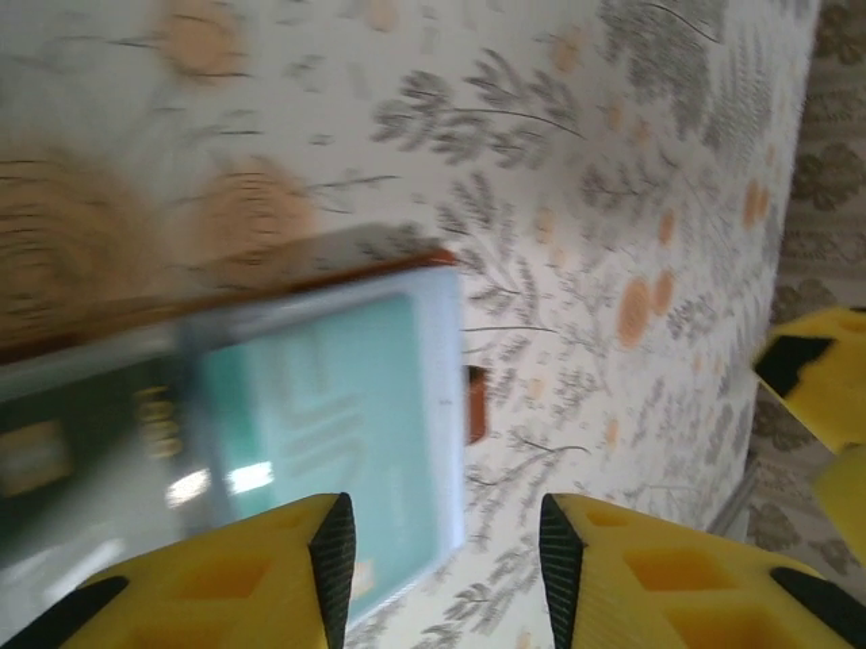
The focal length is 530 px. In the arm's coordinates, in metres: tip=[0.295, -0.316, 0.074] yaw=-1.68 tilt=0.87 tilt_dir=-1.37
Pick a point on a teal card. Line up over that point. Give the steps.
Teal card: at (326, 433)
Going straight down, the gripper lands at: (297, 443)
Error right in the image ≈ 0.008 m
Error up in the image ≈ 0.000 m
Image right, in the arm's axes = (cos(yaw), sin(yaw)) = (cos(-1.68), sin(-1.68)) = (-0.109, -0.994)
Image up, in the arm's axes = (-sin(yaw), cos(yaw)) = (0.994, -0.109)
Move = error right × image right + error up × image up = 0.008 × (-0.109, -0.994) + 0.000 × (0.994, -0.109) = (-0.001, -0.008) m
Goal = tip + move = (0.295, -0.316) + (-0.001, -0.008) = (0.294, -0.324) m
Length of the move = √((-0.001)² + (-0.008)²) = 0.008 m
Lined up before the move (within 0.02 m)? 0.008 < 0.02, so yes
